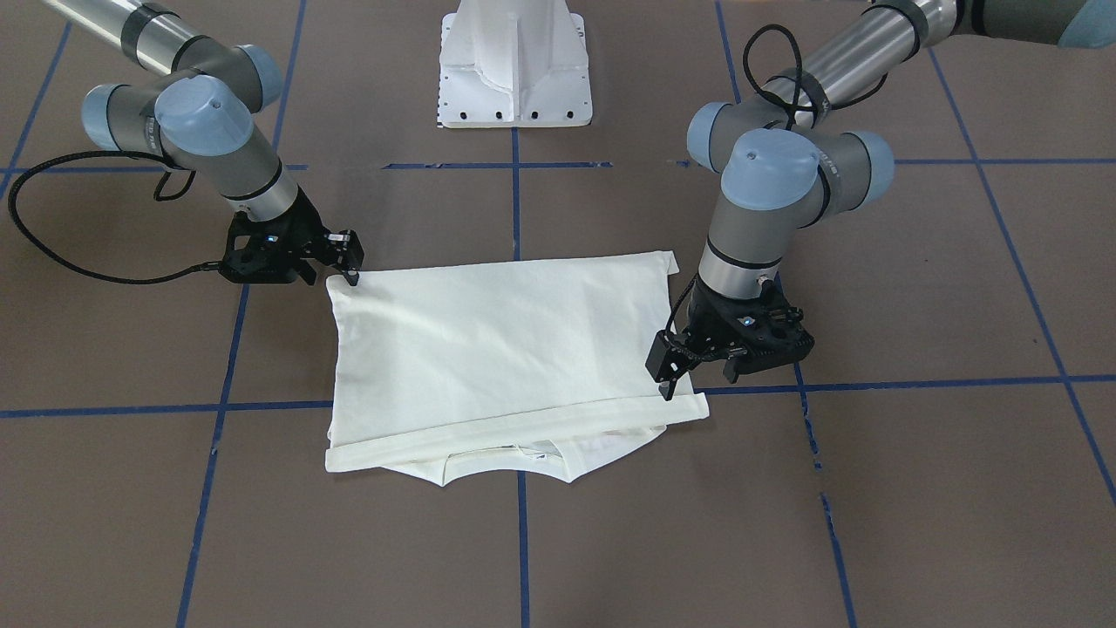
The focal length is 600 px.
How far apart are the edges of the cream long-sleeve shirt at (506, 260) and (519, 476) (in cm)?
31.2
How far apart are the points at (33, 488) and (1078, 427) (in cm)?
139.6
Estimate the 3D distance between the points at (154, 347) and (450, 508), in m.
0.477
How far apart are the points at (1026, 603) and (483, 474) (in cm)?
70.2
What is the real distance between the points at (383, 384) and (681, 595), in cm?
47.1
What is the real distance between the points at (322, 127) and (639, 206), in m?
0.548
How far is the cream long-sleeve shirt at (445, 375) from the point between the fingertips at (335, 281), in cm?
21.7
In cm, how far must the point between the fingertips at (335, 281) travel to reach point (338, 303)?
3.9
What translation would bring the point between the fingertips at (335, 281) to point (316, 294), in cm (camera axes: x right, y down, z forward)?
-3.3, 1.8, 1.2
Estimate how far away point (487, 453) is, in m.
0.794
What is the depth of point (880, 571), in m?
0.758
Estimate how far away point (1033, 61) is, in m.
1.165
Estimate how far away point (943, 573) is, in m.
0.760
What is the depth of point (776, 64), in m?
1.124
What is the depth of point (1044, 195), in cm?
102.4
